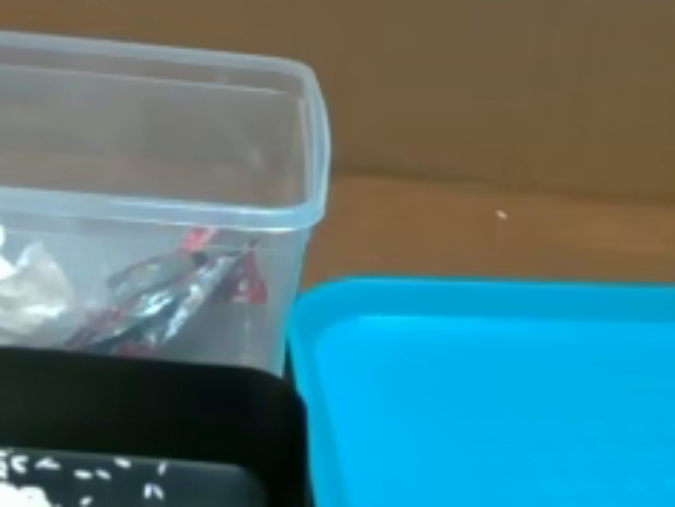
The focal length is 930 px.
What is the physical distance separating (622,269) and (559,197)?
0.302 ft

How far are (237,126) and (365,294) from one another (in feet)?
0.341

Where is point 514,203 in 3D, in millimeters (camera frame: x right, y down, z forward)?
(114, -32, 611)

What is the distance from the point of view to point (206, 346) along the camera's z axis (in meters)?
0.354

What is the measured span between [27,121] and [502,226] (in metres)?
0.287

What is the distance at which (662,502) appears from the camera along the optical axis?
0.368 meters

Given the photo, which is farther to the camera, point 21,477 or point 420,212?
point 420,212

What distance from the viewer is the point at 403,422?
388mm

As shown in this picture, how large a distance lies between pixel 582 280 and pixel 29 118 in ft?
1.017

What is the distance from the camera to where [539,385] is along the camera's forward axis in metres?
0.426

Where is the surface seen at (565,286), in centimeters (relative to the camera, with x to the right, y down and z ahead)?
(11.7, 1.7, 48.4)

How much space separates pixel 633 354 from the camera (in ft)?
1.515

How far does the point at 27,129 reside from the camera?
0.460m

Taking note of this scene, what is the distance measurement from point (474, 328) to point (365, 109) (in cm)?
19.4

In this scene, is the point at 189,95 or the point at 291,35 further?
the point at 291,35

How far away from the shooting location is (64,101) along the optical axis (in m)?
0.454

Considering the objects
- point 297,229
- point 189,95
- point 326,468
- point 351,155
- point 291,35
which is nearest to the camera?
point 297,229

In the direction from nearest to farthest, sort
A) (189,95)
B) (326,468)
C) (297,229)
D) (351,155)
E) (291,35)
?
(297,229) → (326,468) → (189,95) → (291,35) → (351,155)

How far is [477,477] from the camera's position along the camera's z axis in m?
0.366

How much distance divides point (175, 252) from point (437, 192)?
0.997ft

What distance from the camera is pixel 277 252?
1.084 feet

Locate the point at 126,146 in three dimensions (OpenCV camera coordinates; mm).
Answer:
(-106, -53, 463)

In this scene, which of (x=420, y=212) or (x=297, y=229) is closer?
(x=297, y=229)
